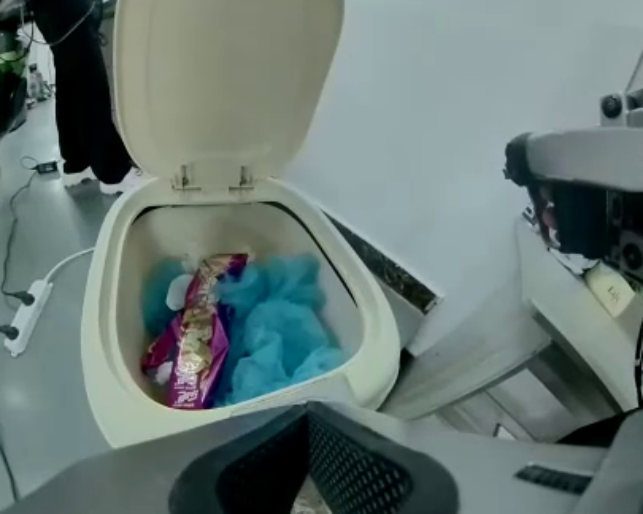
Q: Which is more close to camera, the surface at [375, 227] or the surface at [102, 351]?
A: Looks like the surface at [102, 351].
Q: How far back from the lens is the surface at [113, 402]?
A: The surface at [113, 402] sits about 7.9 centimeters away.
Q: How far away from the viewer does the surface at [518, 153] sit?
A: Somewhere near 10.1 centimeters.
Q: what's the real distance the surface at [350, 162] to the surface at [113, 402]
A: My estimate is 86.0 centimeters.
